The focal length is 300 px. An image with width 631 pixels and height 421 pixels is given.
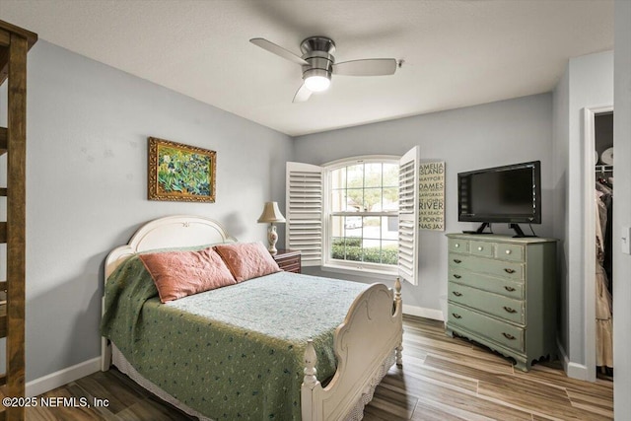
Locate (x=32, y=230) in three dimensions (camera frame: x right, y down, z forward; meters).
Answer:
(-1.98, 0.14, 2.09)

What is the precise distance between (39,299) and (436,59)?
11.4 feet

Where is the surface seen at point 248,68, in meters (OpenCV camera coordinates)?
(-0.56, -1.20, 2.52)

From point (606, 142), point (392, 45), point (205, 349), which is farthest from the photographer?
point (606, 142)

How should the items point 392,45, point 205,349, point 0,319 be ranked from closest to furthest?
point 0,319, point 205,349, point 392,45

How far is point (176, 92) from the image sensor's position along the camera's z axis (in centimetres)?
303

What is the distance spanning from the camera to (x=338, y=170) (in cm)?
454

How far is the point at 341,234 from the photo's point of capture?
4.50 meters

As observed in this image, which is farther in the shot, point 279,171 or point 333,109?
point 279,171

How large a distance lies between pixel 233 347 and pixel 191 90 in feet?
8.24

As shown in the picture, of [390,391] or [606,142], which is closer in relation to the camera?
[390,391]

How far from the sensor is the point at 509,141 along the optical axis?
10.5 ft

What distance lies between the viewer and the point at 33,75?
2.09 metres

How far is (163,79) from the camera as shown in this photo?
2.75 m

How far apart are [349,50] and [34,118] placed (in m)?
2.31

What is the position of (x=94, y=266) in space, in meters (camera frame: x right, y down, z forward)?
(-1.79, 0.45, 2.41)

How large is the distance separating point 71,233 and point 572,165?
3.95 metres

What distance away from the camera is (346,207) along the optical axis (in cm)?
445

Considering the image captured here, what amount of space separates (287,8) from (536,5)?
147cm

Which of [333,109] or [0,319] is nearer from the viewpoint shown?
[0,319]

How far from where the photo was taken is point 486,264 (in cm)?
277

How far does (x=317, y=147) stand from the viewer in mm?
4574

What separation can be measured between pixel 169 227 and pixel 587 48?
12.4 feet
